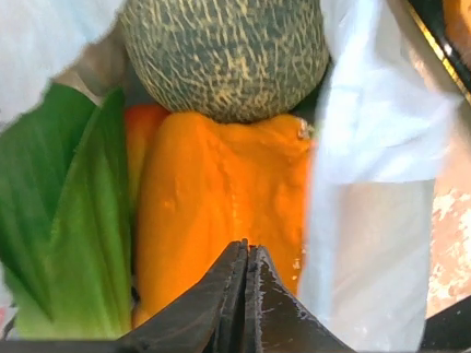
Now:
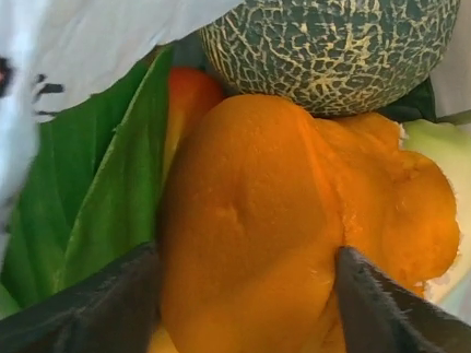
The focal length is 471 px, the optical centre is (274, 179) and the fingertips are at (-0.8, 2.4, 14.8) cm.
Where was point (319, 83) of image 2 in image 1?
[221, 96]
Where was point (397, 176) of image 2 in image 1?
[293, 158]
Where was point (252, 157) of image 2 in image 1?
[176, 158]
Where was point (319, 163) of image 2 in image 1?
[210, 153]
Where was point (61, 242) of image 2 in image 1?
[46, 234]
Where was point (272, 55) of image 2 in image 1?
[181, 81]
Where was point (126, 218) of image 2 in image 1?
[95, 215]
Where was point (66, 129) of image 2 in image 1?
[39, 153]
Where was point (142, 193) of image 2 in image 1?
[106, 197]
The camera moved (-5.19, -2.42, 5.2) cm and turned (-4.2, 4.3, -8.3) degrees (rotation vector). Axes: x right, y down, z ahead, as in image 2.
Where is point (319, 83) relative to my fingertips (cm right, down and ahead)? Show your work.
In image 1: (221, 96)
Lens distortion: small
Without the rotation = (221, 96) rotated by (4.2, -4.3, 8.3) degrees = (199, 49)
Shift in x = 199 − 319 = -120 px
Pixels from centre = 199 − 274 = -75 px
Depth = (focal length × move right − pixels from centre × move ahead) ÷ shift = (471 × (-5.19) − (-75) × 5.2) ÷ (-120) = (-2444.49 − (-390)) ÷ (-120) = -2054.49 ÷ (-120) = 17.1 cm
Right of the camera = (x − centre x) × depth ÷ focal length = (319 − 274) × 17.1 ÷ 471 = 1.6 cm
Down from the camera = (y − centre y) × depth ÷ focal length = (83 − 179) × 17.1 ÷ 471 = -3.5 cm
Offset = (right, down, depth) − fingertips = (1.6, -3.5, 17.1) − (-0.8, 2.4, 14.8) = (2.4, -5.9, 2.3) cm
Would the fingertips close on that exact spot? no
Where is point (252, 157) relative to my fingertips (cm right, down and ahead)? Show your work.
In image 1: (176, 158)
Lens distortion: small
Without the rotation = (176, 158) rotated by (4.2, -4.3, 8.3) degrees = (144, 106)
Shift in x = 144 − 252 = -108 px
Pixels from centre = 144 − 274 = -130 px
Depth = (focal length × move right − pixels from centre × move ahead) ÷ shift = (471 × (-5.19) − (-130) × 5.2) ÷ (-108) = (-2444.49 − (-676)) ÷ (-108) = -1768.49 ÷ (-108) = 16.4 cm
Right of the camera = (x − centre x) × depth ÷ focal length = (252 − 274) × 16.4 ÷ 471 = -0.8 cm
Down from the camera = (y − centre y) × depth ÷ focal length = (157 − 179) × 16.4 ÷ 471 = -0.8 cm
Offset = (right, down, depth) − fingertips = (-0.8, -0.8, 16.4) − (-0.8, 2.4, 14.8) = (0.0, -3.2, 1.6) cm
Would the fingertips close on that exact spot? no
